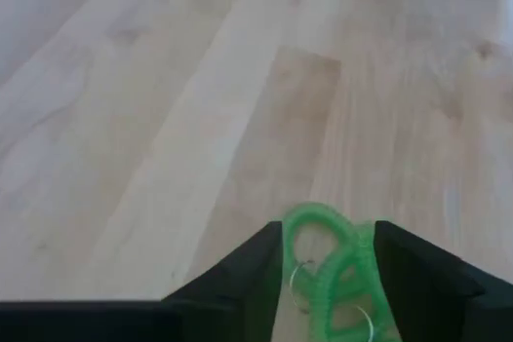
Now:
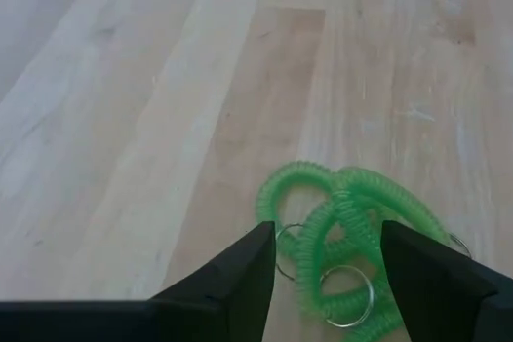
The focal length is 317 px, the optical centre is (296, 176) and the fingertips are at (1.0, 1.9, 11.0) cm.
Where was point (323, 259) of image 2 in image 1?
[334, 297]
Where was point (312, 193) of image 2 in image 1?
[321, 232]
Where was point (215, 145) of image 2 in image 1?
[233, 173]
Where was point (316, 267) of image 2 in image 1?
[328, 304]
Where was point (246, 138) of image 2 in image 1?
[263, 171]
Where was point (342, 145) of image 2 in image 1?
[350, 193]
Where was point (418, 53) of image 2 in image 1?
[418, 120]
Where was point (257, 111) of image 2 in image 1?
[275, 147]
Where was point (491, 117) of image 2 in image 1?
[470, 187]
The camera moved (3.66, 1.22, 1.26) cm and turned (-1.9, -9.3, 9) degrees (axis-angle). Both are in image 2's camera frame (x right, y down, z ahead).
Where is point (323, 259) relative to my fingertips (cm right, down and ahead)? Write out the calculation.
In image 1: (334, 297)
Lens distortion: small
Corrected for the turn = (334, 297) rotated by (1.9, 9.3, -9) degrees = (405, 278)
Parallax in x = 405 - 323 = 82 px
Pixels from centre = 405 - 296 = 109 px
Depth = (focal length * move right - pixels from centre * move ahead) / parallax = (317 * 3.66 - 109 * 1.26) / 82 = (1160.22 - 137.34) / 82 = 1022.88 / 82 = 12.5 cm
Right of the camera = (x - centre x) * depth / focal length = (323 - 296) * 12.5 / 317 = 1.1 cm
Down from the camera = (y - centre y) * depth / focal length = (259 - 176) * 12.5 / 317 = 3.3 cm
Offset = (right, down, depth) - fingertips = (1.1, 3.3, 12.5) - (1.0, 1.9, 11.0) = (0.1, 1.4, 1.5) cm
Between the fingers? maybe
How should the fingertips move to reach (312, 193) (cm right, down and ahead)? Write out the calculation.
In image 1: (321, 232)
Lens distortion: small
Corrected for the turn = (321, 232) rotated by (1.9, 9.3, -9) degrees = (381, 214)
Parallax in x = 381 - 312 = 69 px
Pixels from centre = 381 - 296 = 85 px
Depth = (focal length * move right - pixels from centre * move ahead) / parallax = (317 * 3.66 - 85 * 1.26) / 69 = (1160.22 - 107.1) / 69 = 1053.12 / 69 = 15.3 cm
Right of the camera = (x - centre x) * depth / focal length = (312 - 296) * 15.3 / 317 = 0.8 cm
Down from the camera = (y - centre y) * depth / focal length = (193 - 176) * 15.3 / 317 = 0.8 cm
Offset = (right, down, depth) - fingertips = (0.8, 0.8, 15.3) - (1.0, 1.9, 11.0) = (-0.2, -1.1, 4.3) cm
Between the fingers? no
